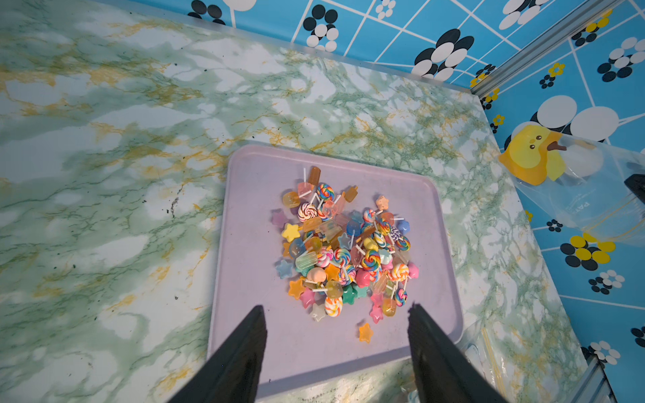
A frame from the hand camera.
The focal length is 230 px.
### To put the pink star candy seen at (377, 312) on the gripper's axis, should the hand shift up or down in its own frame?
Down

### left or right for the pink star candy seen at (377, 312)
Right

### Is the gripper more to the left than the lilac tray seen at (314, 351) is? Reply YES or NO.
NO

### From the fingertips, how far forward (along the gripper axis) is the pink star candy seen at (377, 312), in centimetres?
Approximately 15.6 cm

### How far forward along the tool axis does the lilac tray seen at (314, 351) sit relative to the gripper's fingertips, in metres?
Approximately 0.101 m

